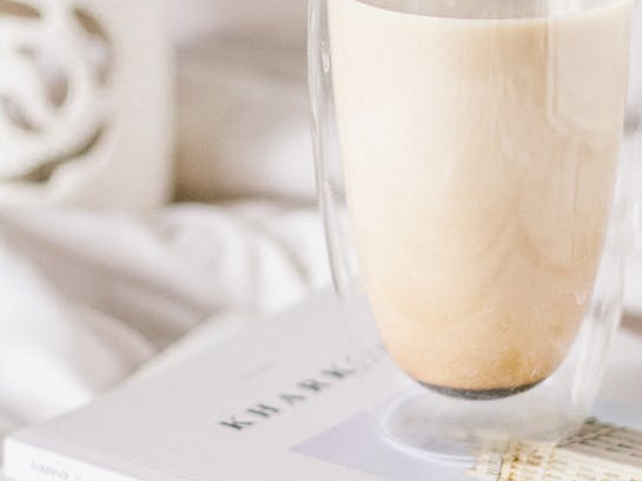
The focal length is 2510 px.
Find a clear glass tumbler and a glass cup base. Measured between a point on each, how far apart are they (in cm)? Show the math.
Clear glass tumbler: at (481, 144), depth ≈ 61.3 cm
Glass cup base: at (468, 422), depth ≈ 65.0 cm
Offset in the image plane ≈ 7.2 cm
Depth offset = 65.0 − 61.3 = 3.7 cm
Straight-line distance = √(offset in the image plane² + depth offset²) = √(7.2² + 3.7²) = 8.1 cm
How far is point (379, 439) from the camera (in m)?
0.640
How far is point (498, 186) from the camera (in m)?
0.618
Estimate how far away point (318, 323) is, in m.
0.721
